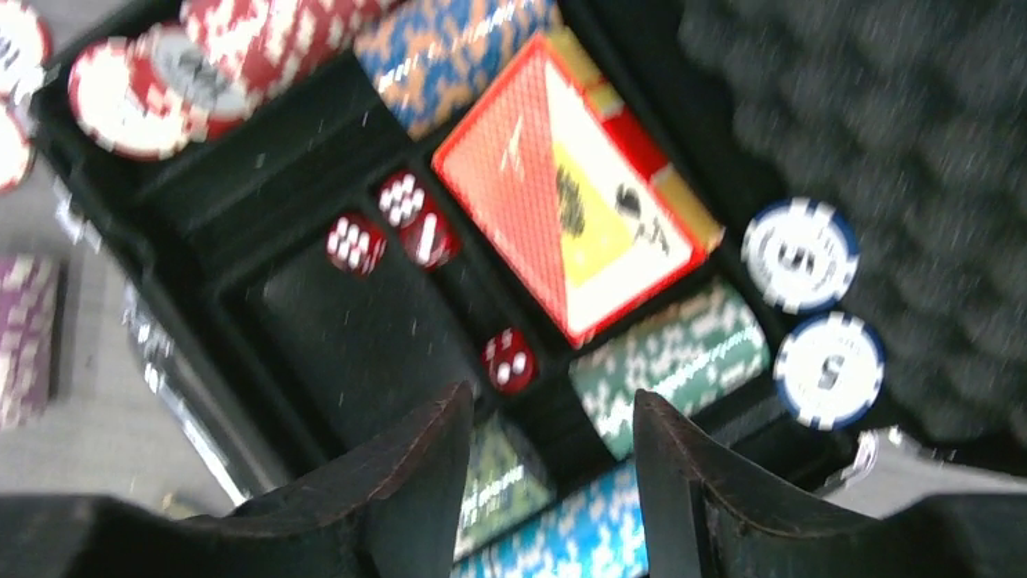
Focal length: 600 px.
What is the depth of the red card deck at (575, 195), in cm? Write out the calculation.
Real size ≈ 9.2 cm
Edge pixels: (491, 86), (651, 294)
Size in pixels = √((651 − 491)² + (294 − 86)²) = 262 px
Depth = focal length × real size ÷ size in pixels = 600 × 9.2 ÷ 262 = 21.1 cm
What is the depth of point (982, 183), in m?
0.149
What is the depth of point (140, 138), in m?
0.233
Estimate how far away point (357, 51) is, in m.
0.206
